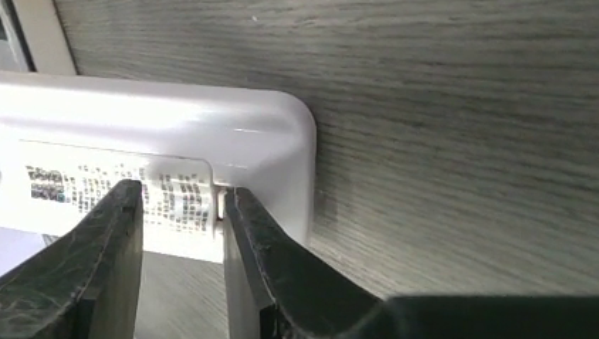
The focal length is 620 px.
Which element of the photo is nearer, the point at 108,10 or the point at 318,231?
the point at 318,231

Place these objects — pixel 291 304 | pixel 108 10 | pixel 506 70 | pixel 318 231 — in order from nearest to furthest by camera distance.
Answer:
pixel 291 304
pixel 506 70
pixel 318 231
pixel 108 10

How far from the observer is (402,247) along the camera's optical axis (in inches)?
5.85

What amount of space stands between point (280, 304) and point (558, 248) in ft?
0.190

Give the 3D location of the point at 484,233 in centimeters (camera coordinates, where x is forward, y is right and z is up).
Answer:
(12.5, 3.4, -1.2)

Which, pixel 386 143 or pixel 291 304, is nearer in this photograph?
pixel 291 304

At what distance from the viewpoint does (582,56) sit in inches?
3.75

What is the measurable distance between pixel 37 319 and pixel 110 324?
26 mm

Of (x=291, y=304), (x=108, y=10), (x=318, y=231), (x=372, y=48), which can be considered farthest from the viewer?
(x=108, y=10)

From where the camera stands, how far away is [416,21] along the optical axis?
117 mm

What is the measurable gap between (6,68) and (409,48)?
1.640 ft

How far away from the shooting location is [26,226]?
6.60 inches

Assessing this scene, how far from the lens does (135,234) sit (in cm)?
12.6

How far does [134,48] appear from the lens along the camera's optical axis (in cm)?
24.0

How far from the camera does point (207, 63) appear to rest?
0.192 meters

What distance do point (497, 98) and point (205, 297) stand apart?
20.3cm

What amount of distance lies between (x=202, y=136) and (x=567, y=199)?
7.7 cm

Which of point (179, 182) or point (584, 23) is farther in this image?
point (179, 182)

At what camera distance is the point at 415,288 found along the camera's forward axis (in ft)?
0.495

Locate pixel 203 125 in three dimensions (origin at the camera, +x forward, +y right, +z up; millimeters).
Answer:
(145, -23, 11)

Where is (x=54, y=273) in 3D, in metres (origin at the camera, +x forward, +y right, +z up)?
(0.086, -0.036, -0.015)

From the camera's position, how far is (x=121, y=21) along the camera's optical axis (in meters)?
0.242

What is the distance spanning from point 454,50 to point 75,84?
95 mm
